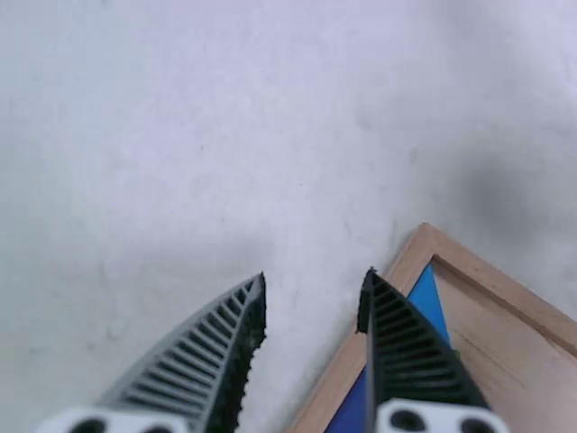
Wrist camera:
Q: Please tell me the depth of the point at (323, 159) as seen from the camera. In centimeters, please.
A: Around 16.4 centimeters
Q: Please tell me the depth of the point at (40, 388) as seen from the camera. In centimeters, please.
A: Around 14.5 centimeters
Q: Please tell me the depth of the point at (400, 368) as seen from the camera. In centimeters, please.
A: Around 9.2 centimeters
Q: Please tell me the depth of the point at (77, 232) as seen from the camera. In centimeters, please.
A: Around 15.3 centimeters
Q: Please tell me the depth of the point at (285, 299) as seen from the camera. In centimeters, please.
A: Around 15.5 centimeters
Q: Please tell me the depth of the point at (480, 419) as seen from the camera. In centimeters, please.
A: Around 7.7 centimeters
